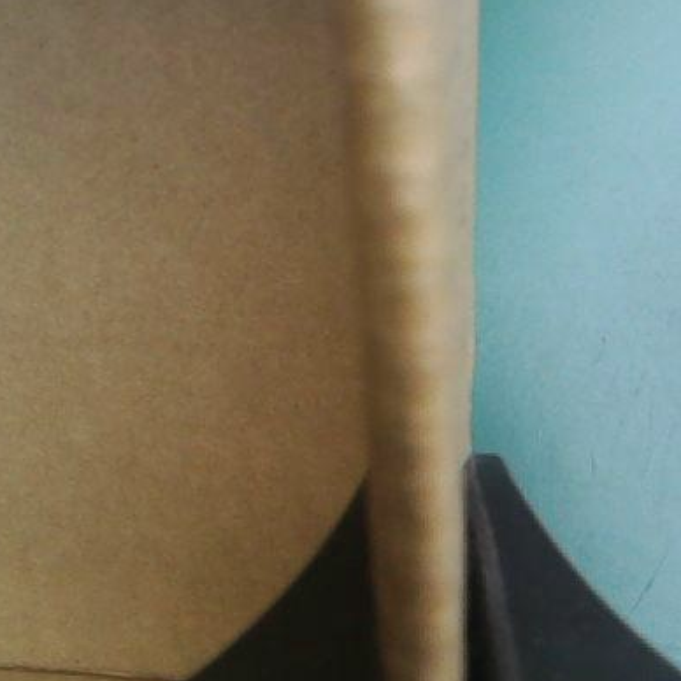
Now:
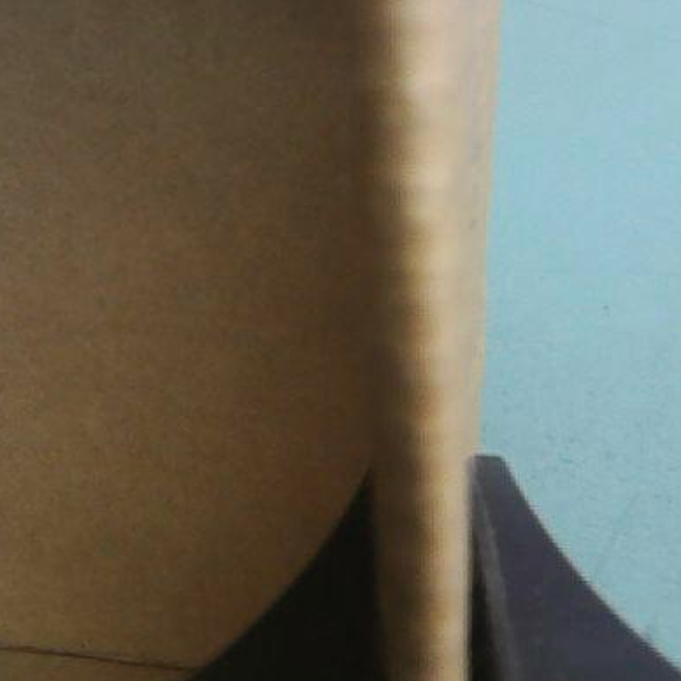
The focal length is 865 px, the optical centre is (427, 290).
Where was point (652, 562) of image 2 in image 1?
out of view
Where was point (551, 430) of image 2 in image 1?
out of view
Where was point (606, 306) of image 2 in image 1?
out of view
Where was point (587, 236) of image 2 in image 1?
out of view
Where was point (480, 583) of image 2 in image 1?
on the gripper
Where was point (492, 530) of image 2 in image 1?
on the gripper
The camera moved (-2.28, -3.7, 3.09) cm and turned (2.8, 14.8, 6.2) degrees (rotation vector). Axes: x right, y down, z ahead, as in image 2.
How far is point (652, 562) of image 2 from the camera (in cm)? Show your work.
In image 1: out of view, so can't triangulate
Depth by eye ≈ 37.4 cm
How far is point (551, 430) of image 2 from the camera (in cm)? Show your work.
In image 1: out of view, so can't triangulate
Depth by eye ≈ 38.8 cm
